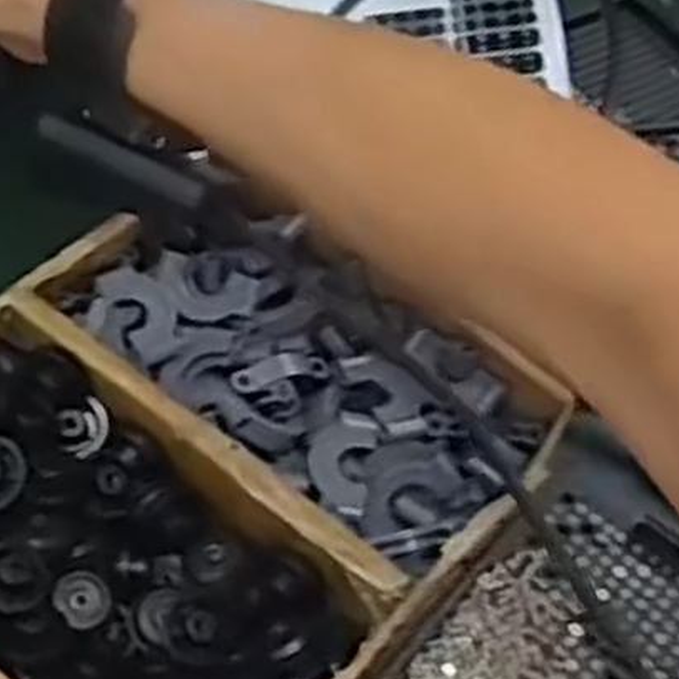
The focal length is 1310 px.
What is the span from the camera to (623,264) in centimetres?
30.3

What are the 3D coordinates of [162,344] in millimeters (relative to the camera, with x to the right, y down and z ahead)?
(-62, 2, 455)

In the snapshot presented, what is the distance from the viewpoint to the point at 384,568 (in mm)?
401

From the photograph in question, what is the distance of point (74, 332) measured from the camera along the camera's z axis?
1.427 feet

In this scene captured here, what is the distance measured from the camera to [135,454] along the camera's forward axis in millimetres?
435

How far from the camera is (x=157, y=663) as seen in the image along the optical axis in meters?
0.415

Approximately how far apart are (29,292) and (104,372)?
0.042m

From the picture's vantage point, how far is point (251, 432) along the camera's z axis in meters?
0.447

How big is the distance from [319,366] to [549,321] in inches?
6.29

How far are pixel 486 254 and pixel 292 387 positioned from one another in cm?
13.9

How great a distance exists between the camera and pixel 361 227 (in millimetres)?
352

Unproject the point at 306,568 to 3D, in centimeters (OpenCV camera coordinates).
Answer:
(-1.1, 7.1, 41.4)

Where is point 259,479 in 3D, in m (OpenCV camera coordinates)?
(-0.025, 0.044, 0.413)

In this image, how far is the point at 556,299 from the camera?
318 millimetres

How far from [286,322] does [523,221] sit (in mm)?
162

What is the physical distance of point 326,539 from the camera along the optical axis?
15.98 inches
